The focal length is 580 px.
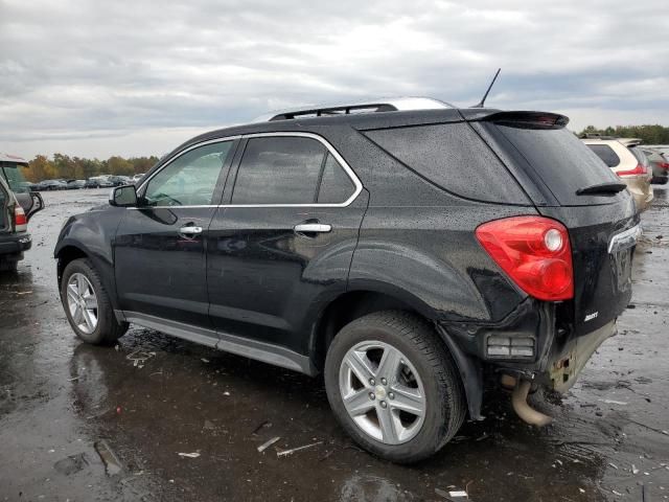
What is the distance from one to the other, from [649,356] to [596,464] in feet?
6.33

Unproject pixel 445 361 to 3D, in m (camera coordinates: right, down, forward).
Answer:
(0.55, 0.54, 2.84)

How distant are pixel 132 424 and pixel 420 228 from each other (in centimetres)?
215

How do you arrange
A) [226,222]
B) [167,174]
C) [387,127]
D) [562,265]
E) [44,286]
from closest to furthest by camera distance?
1. [562,265]
2. [387,127]
3. [226,222]
4. [167,174]
5. [44,286]

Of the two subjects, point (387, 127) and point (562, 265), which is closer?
point (562, 265)

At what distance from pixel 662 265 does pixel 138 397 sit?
713cm

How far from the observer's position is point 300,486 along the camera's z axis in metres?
2.85

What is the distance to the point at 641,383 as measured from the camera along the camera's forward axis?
401 cm

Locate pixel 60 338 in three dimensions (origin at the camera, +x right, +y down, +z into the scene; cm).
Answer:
(-253, 80, 533)

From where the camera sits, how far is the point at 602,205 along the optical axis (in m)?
2.96

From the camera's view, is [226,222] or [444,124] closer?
[444,124]

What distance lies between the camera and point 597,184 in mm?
3045

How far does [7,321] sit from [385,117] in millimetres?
4857

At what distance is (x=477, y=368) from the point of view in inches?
110

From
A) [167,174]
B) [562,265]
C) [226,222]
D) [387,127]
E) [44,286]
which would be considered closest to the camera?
[562,265]

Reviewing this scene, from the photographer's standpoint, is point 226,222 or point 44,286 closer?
point 226,222

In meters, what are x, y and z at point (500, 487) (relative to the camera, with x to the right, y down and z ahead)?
(0.81, 1.15, 2.82)

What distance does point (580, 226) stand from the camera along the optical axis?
8.93ft

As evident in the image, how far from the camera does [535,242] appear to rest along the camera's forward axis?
2.58 meters

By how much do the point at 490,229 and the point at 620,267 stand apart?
930 millimetres

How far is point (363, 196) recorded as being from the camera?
313 cm

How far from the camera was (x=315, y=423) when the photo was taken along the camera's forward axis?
11.6 ft

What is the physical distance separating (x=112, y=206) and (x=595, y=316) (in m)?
3.72
